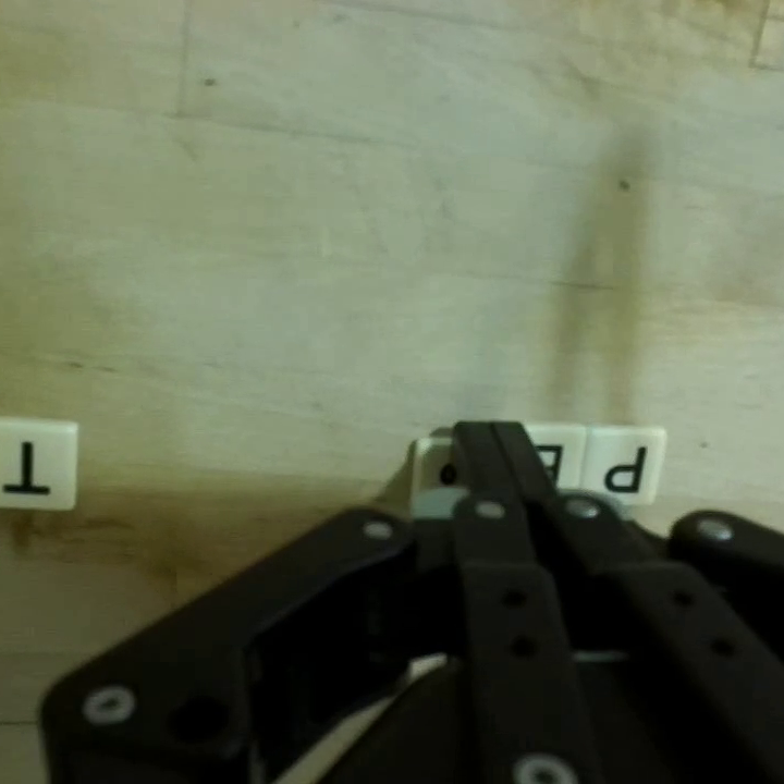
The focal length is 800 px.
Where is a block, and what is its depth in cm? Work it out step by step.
Pixel: (26, 448)
Endpoints: (25, 508), (28, 419)
Size in the image = √((28 − 25)² + (508 − 419)²) = 89 px
Physical size ≈ 1.8 cm
Distance = focal length × physical size ÷ size in the image = 800 × 1.8 ÷ 89 = 16.2 cm
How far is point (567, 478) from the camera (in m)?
0.180
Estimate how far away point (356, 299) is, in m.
0.162
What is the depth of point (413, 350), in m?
0.167
